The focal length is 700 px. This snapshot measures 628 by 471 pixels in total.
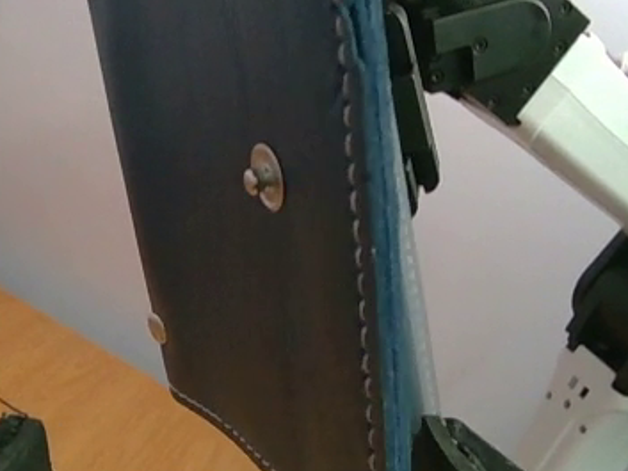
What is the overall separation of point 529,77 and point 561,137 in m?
0.043

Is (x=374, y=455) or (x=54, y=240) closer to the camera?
(x=374, y=455)

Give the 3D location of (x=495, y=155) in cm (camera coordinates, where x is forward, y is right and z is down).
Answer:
(76.7, 19.1, -8.6)

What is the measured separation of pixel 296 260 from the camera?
0.097 metres

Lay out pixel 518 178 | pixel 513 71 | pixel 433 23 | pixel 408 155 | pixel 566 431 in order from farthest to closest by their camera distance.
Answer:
1. pixel 518 178
2. pixel 566 431
3. pixel 513 71
4. pixel 433 23
5. pixel 408 155

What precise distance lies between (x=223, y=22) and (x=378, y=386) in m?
0.053

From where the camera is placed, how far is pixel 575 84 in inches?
13.39

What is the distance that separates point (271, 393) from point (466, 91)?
236mm

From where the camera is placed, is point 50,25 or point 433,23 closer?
point 433,23

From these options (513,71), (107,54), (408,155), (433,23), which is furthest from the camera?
(513,71)

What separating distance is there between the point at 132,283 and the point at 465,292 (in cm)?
39.7

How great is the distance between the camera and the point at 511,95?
329 millimetres

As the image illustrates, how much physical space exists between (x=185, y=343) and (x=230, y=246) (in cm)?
3.4

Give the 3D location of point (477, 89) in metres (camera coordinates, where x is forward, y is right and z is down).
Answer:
(0.318, 0.072, -0.065)

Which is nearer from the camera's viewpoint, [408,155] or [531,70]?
[408,155]

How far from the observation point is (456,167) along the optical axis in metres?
0.775

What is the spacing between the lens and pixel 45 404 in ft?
2.261

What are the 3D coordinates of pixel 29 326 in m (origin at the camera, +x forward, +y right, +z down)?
(0.795, -0.337, 0.108)

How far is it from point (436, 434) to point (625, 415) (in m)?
0.408

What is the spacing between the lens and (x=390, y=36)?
223 mm

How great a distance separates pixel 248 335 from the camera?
0.113 meters

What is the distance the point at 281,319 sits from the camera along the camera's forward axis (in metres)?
0.103

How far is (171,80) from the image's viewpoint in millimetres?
111
